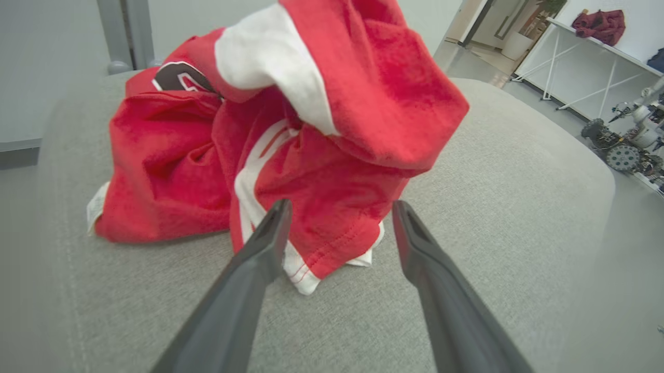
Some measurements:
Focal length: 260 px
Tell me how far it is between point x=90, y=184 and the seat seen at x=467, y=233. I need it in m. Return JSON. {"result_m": 0.331}
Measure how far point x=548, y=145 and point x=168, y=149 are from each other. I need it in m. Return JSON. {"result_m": 0.673}
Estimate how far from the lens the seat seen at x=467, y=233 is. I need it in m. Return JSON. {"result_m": 0.248}
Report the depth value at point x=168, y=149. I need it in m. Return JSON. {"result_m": 0.163}
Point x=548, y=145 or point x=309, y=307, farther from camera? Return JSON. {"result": "point x=548, y=145"}
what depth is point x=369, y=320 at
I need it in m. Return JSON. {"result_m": 0.165}
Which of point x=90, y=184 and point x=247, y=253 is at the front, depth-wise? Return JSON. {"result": "point x=247, y=253"}
